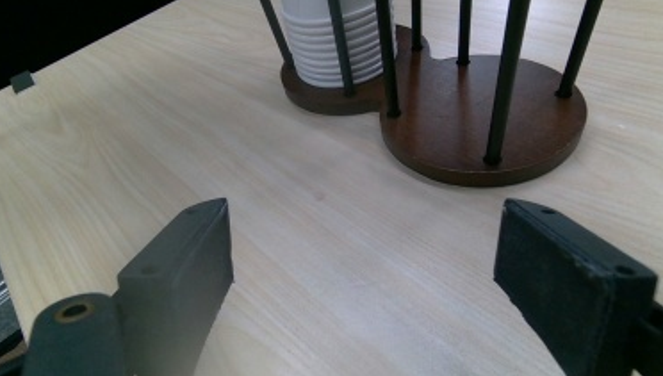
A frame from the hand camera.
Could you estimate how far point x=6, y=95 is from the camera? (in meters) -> 0.401 m
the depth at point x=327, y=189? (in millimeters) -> 212 mm
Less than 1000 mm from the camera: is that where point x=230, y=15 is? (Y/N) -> Y
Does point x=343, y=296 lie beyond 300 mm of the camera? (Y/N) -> N
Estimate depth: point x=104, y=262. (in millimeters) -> 209 mm
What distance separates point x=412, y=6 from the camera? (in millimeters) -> 252 mm
